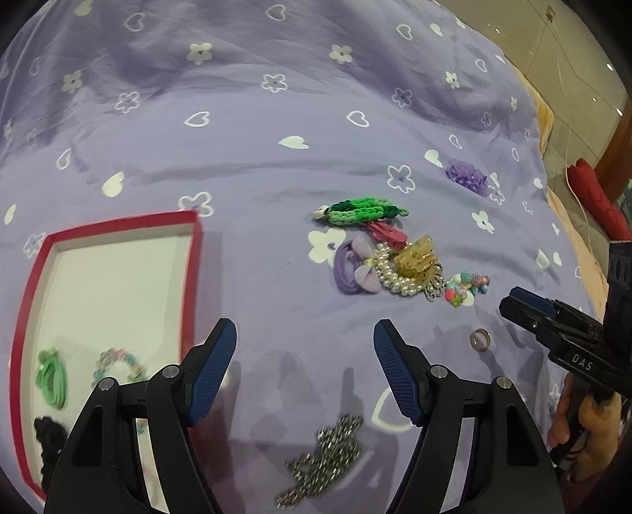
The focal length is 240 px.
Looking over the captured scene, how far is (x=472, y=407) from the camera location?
0.058 m

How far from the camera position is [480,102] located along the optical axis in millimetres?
360

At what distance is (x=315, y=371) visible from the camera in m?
0.159

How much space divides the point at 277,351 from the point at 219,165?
20.9cm

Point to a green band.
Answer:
[50, 381]

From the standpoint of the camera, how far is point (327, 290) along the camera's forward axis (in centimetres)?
19.7

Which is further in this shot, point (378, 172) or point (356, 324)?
point (378, 172)

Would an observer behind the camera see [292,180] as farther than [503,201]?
No

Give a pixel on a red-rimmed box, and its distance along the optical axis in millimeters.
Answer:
(192, 276), 170 millimeters

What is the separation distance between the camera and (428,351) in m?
0.176

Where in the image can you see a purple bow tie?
[355, 266]

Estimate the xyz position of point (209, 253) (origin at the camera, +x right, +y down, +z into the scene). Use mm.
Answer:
(-83, -6, 202)

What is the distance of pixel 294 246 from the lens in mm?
215

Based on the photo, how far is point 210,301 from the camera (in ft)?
0.584

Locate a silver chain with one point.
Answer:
[324,458]

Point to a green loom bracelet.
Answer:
[361,211]

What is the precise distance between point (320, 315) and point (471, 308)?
0.161 m

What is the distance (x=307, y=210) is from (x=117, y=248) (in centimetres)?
20.0

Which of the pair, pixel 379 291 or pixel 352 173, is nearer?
pixel 379 291

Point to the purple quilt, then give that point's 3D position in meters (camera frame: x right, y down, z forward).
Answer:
[237,158], at (-0.078, -0.118, 0.258)

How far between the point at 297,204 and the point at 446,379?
206mm

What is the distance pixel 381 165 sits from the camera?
11.03 inches

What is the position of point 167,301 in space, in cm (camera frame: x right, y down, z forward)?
(-11.0, 3.3, 17.2)
